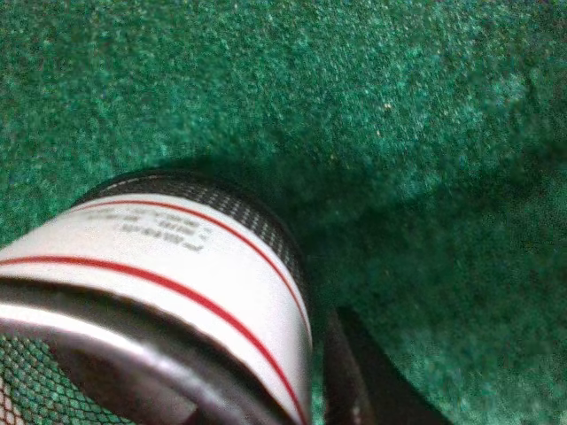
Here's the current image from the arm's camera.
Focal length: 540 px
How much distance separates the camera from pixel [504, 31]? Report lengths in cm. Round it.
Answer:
17 centimetres
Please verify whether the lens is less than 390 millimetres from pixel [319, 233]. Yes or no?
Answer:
yes
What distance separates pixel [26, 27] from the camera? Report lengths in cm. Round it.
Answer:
16 centimetres
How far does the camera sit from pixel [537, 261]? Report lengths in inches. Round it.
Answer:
7 inches
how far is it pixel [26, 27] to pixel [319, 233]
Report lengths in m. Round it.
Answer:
0.11 metres
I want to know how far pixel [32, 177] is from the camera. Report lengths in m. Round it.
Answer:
0.17 metres
